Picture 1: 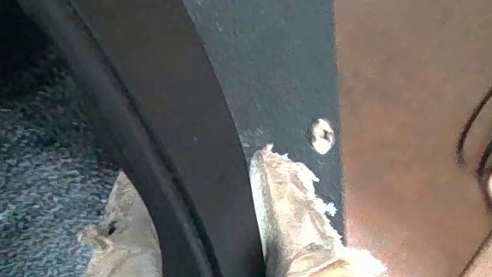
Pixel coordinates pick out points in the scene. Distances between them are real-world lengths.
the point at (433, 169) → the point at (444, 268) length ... 15.1 cm
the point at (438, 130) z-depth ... 61.9 cm
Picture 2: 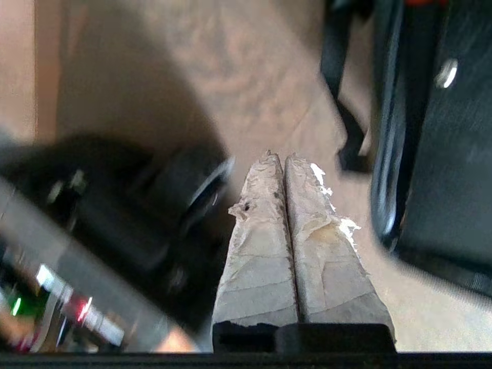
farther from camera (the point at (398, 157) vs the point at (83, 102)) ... the point at (83, 102)
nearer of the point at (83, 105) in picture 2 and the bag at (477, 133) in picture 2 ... the bag at (477, 133) in picture 2
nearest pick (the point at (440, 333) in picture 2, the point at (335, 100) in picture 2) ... the point at (335, 100) in picture 2
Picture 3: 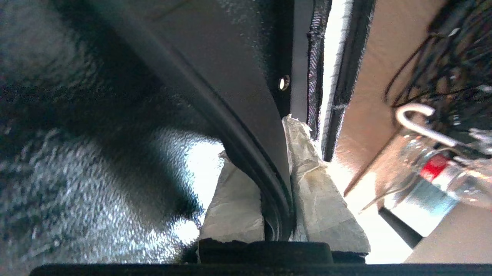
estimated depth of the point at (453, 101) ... 50.5 cm
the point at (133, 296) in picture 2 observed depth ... 29.0 cm
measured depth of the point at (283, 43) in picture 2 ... 36.9 cm
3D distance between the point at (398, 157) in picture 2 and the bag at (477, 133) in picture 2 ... 4.5 cm
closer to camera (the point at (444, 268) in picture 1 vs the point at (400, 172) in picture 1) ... the point at (400, 172) in picture 1
